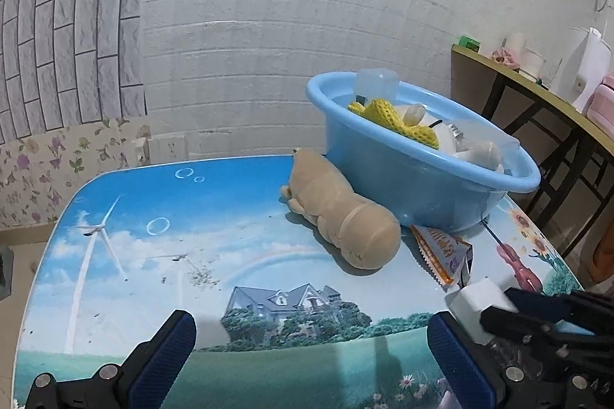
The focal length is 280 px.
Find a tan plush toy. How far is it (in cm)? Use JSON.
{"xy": [367, 233], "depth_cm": 17.5}
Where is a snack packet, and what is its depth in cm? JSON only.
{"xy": [447, 255], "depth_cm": 19.4}
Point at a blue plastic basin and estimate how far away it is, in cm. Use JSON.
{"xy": [427, 186], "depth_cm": 18.6}
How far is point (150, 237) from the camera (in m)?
0.196
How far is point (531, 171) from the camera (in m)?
0.191
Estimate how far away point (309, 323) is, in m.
0.166
